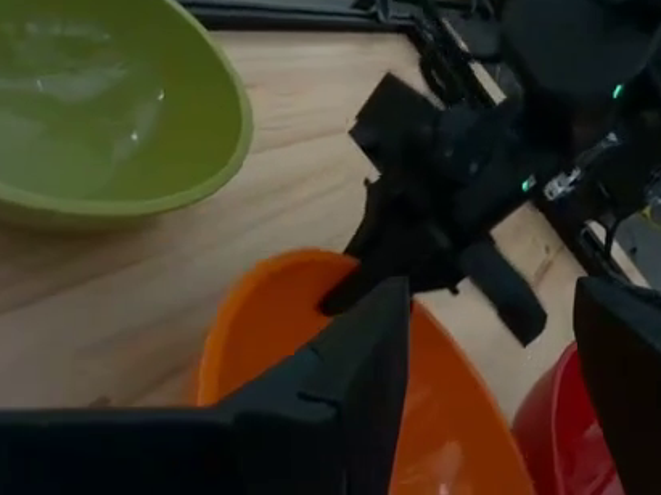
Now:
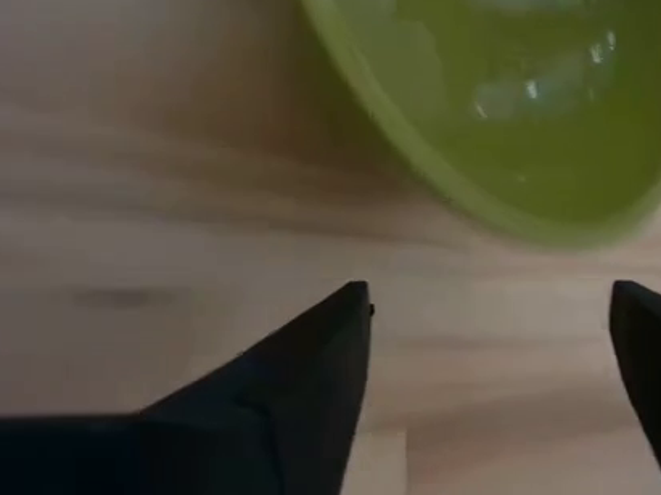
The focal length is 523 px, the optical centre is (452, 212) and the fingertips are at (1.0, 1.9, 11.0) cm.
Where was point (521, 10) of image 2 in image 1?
[92, 95]
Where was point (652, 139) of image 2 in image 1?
[230, 119]
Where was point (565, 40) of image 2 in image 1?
[134, 97]
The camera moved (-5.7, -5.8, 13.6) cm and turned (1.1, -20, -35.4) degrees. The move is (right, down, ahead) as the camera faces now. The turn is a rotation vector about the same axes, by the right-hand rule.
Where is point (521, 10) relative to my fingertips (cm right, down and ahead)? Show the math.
In image 1: (92, 95)
Lens distortion: small
Corrected for the turn = (92, 95) rotated by (-1.1, 20, 35.4) degrees = (416, 7)
Shift in x = 416 - 521 = -105 px
Pixels from centre = 416 - 452 = -36 px
Depth = (focal length * move right - pixels from centre * move ahead) / shift = (523 * (-5.7) - (-36) * 13.6) / (-105) = (-2981.1 - (-489.6)) / (-105) = -2491.5 / (-105) = 23.7 cm
Right of the camera = (x - centre x) * depth / focal length = (521 - 452) * 23.7 / 523 = 3.1 cm
Down from the camera = (y - centre y) * depth / focal length = (10 - 212) * 23.7 / 523 = -9.2 cm
From the fingertips = (right, down, depth) - fingertips = (3.1, -9.2, 23.7) - (1.0, 1.9, 11.0) = (2.1, -11.1, 12.7) cm
Between the fingers? no
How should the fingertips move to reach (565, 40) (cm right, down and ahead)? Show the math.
In image 1: (134, 97)
Lens distortion: small
Corrected for the turn = (134, 97) rotated by (-1.1, 20, 35.4) degrees = (442, 25)
Shift in x = 442 - 565 = -123 px
Pixels from centre = 442 - 452 = -10 px
Depth = (focal length * move right - pixels from centre * move ahead) / shift = (523 * (-5.7) - (-10) * 13.6) / (-123) = (-2981.1 - (-136)) / (-123) = -2845.1 / (-123) = 23.1 cm
Right of the camera = (x - centre x) * depth / focal length = (565 - 452) * 23.1 / 523 = 5.0 cm
Down from the camera = (y - centre y) * depth / focal length = (40 - 212) * 23.1 / 523 = -7.6 cm
From the fingertips = (right, down, depth) - fingertips = (5.0, -7.6, 23.1) - (1.0, 1.9, 11.0) = (4.0, -9.5, 12.1) cm
Between the fingers? no
